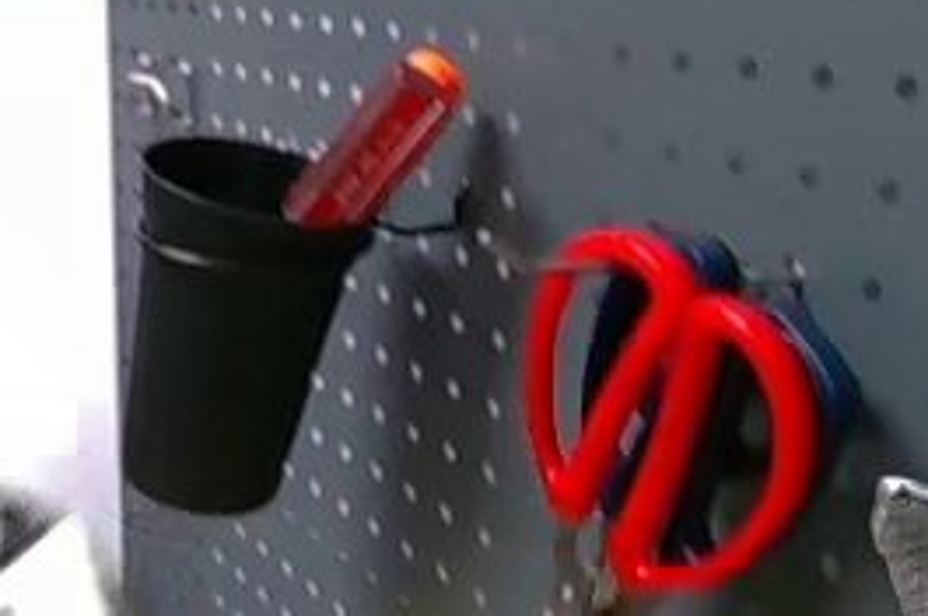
<question>If I put my fingers on the left side of the black cup, from the camera's view, are they between the black cup and the red-handled scissors? Format: JSON</question>
<answer>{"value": "no"}</answer>
<question>If the black cup were pushed to the right in the image, would it end up nearer the photo's centre? Format: JSON</question>
<answer>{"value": "yes"}</answer>
